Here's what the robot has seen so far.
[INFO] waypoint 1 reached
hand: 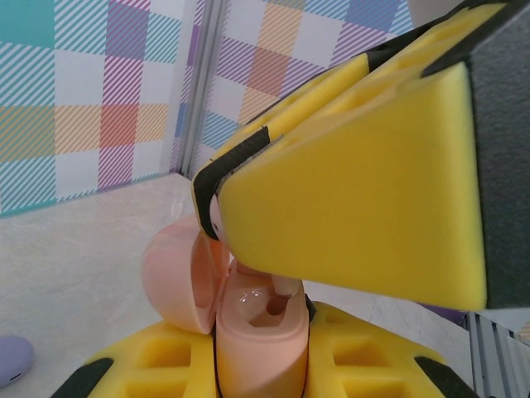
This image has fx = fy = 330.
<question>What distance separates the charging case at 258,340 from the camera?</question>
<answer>In camera coordinates, the charging case at 258,340 has a depth of 6 centimeters.</answer>
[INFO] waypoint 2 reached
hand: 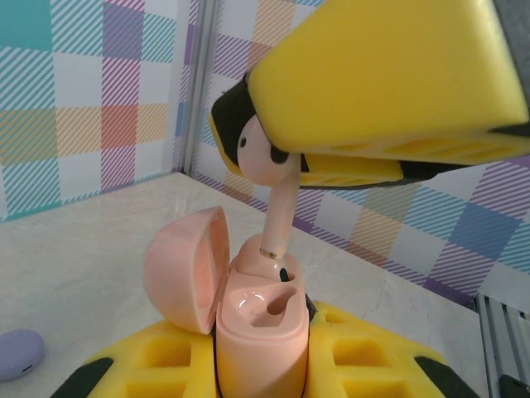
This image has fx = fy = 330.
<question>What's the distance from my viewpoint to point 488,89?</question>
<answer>The camera is separated from point 488,89 by 4 centimeters.</answer>
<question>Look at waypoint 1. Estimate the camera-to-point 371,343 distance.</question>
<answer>The range from the camera to point 371,343 is 7 centimeters.</answer>
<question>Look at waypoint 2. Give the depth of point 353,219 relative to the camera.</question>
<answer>Point 353,219 sits 72 centimeters from the camera.</answer>
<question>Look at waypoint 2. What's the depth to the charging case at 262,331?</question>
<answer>Seen from the camera, the charging case at 262,331 lies at a depth of 6 centimeters.</answer>
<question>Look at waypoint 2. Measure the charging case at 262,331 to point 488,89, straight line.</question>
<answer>The 3D distance between the charging case at 262,331 and point 488,89 comes to 6 centimeters.</answer>
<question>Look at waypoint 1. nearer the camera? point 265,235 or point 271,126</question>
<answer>Out of point 265,235 and point 271,126, closest to the camera is point 265,235.</answer>
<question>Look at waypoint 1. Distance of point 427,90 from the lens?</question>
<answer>The distance between the lens and point 427,90 is 4 centimeters.</answer>
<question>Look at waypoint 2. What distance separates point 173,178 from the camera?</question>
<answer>The distance from the camera to point 173,178 is 79 centimeters.</answer>
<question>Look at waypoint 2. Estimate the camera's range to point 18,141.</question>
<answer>The estimated depth of point 18,141 from the camera is 51 centimeters.</answer>
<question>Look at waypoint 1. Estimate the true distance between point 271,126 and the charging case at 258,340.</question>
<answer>Measured in 3D, the distance from point 271,126 to the charging case at 258,340 is 5 centimeters.</answer>
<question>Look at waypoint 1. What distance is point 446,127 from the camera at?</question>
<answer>Point 446,127 appears at a camera distance of 4 centimeters.</answer>
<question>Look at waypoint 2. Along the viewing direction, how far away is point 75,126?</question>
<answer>The camera sees point 75,126 at a depth of 58 centimeters.</answer>
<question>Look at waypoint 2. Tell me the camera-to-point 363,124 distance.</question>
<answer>The camera is separated from point 363,124 by 5 centimeters.</answer>
